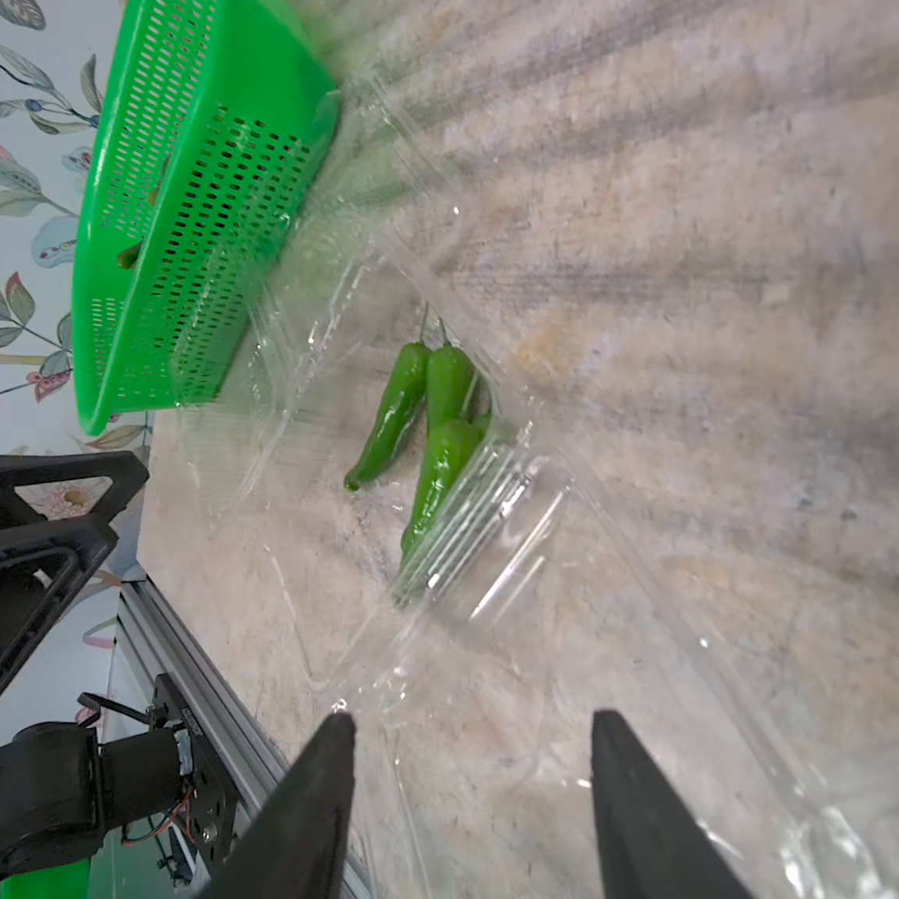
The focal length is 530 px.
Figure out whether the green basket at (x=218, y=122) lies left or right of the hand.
Left.
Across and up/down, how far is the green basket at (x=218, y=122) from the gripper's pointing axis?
6.0 inches left, 4.4 inches up.
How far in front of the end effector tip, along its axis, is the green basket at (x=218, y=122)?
11.8 inches.
